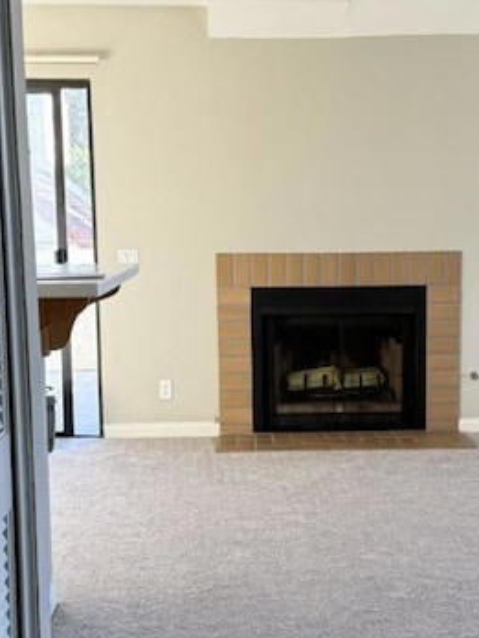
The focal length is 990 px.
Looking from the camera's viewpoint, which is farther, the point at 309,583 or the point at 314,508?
the point at 314,508

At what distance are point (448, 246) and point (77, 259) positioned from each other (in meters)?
2.16

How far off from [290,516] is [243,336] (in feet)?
5.72

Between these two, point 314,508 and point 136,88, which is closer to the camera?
point 314,508

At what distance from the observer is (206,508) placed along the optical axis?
4.43 meters

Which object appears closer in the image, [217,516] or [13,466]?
[13,466]

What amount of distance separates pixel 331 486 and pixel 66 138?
8.42ft

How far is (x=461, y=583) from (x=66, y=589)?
1398mm

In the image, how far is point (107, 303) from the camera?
5859 mm

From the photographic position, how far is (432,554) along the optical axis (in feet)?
12.3

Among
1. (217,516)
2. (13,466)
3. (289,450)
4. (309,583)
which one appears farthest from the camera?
(289,450)

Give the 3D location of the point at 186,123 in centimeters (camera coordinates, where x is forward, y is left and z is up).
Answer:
(579, 30, 111)

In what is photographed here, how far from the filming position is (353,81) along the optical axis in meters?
5.77

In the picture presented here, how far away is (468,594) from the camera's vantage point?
10.9 feet

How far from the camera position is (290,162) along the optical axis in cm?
580

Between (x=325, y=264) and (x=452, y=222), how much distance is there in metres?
0.79

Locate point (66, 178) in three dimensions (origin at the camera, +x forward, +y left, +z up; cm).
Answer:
(583, 98, 80)

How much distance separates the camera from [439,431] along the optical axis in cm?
584

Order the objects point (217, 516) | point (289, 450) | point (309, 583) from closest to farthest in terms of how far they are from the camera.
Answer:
point (309, 583) < point (217, 516) < point (289, 450)

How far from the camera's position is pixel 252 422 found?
5.88 m

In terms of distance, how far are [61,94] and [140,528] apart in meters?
2.77

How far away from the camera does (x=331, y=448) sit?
18.1 feet

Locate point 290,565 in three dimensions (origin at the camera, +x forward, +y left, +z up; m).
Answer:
(3.67, -0.19, -0.93)
